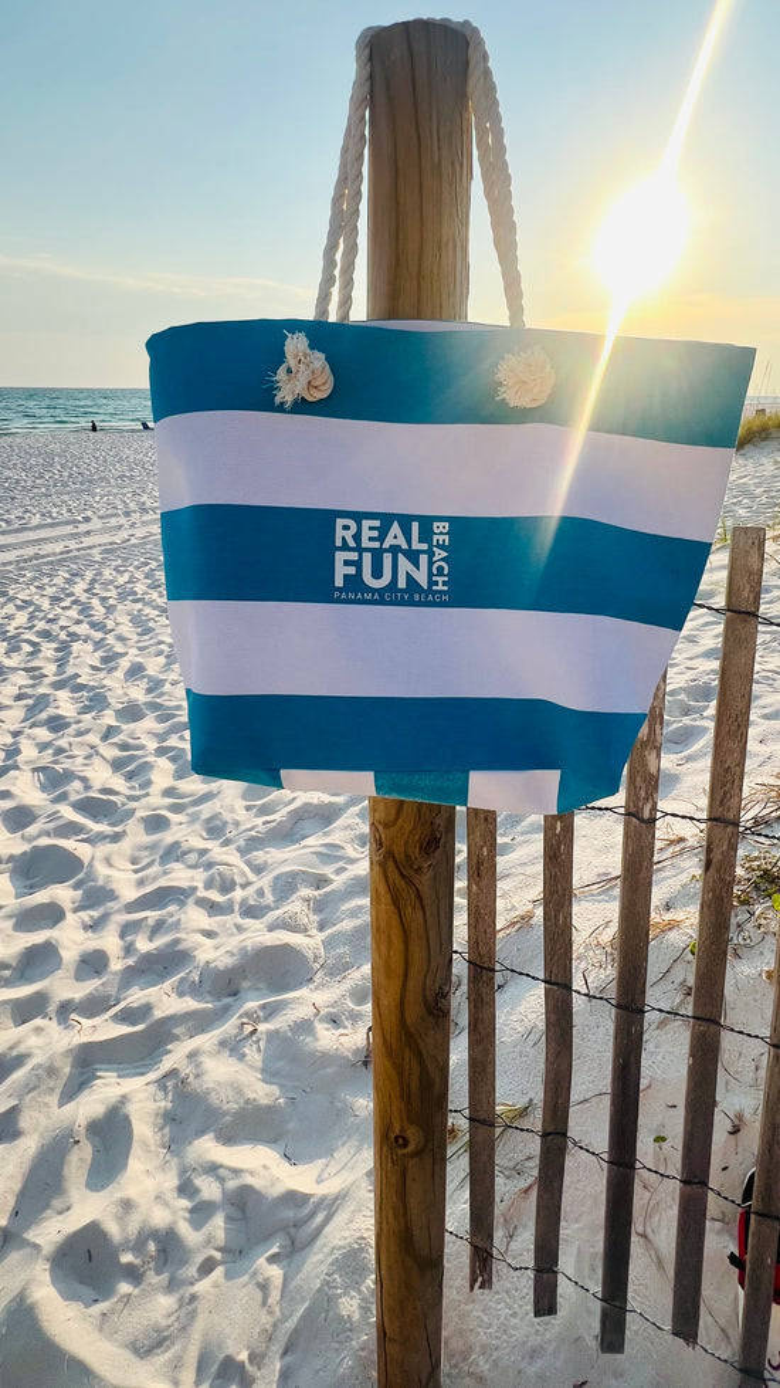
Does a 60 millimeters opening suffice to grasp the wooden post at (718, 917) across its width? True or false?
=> True.
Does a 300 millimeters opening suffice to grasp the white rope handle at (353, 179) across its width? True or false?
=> True.
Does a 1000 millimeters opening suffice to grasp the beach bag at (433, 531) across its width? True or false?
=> True.
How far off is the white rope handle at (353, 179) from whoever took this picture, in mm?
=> It's 863 millimeters away.
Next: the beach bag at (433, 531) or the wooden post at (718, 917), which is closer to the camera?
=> It looks like the beach bag is nearer.
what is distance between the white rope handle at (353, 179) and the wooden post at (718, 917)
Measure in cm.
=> I'd say 85.2 centimeters.
